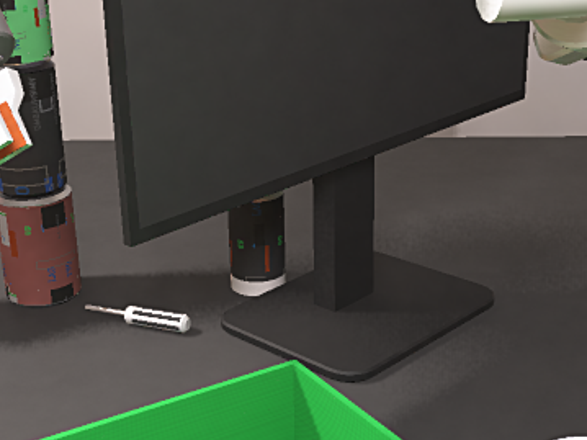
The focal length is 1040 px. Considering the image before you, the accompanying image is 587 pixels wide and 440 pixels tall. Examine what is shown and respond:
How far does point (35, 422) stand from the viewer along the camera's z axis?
793 millimetres

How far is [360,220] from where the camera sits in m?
0.941

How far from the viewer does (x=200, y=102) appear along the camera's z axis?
748mm

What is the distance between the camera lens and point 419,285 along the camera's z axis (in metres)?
0.996

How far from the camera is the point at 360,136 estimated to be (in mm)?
896

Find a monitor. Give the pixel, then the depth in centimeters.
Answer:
(304,61), 82.1 centimeters

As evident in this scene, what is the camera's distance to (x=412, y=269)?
1.032 meters

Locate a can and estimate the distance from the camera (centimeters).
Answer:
(38, 249), 95.9 centimeters

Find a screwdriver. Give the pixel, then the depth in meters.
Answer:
(149, 318), 0.932 meters

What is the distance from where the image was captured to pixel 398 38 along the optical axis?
90.2cm

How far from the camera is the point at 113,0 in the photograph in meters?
0.671
